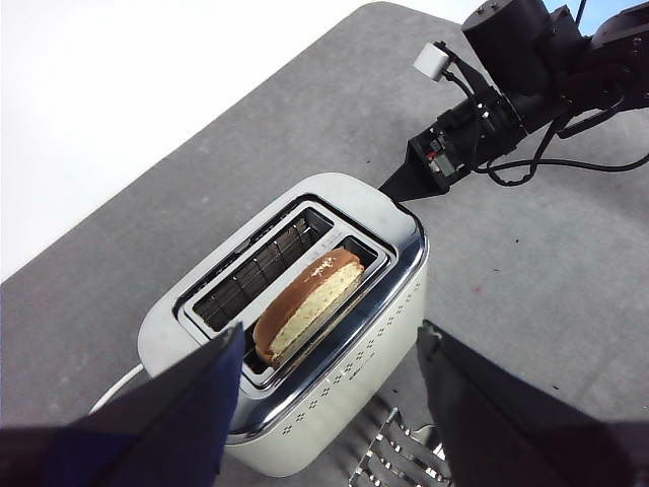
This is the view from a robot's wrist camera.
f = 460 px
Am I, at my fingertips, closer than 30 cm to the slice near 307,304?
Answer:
Yes
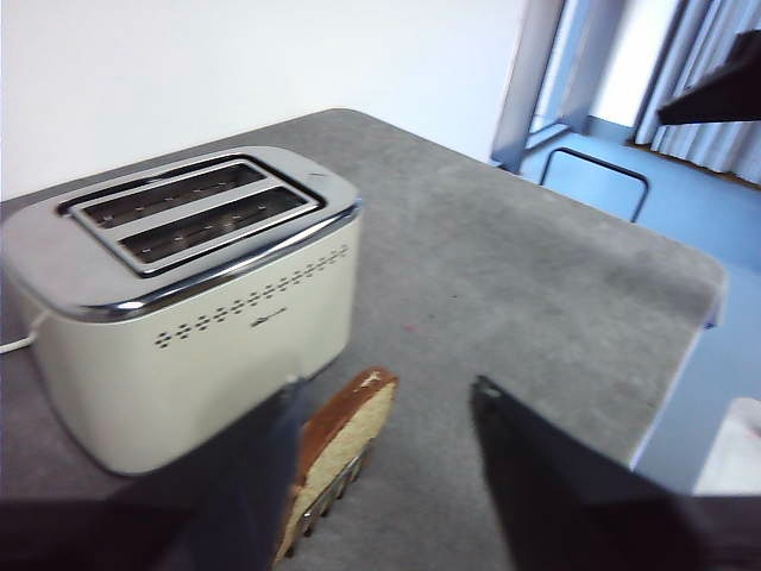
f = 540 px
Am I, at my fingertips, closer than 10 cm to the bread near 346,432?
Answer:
No
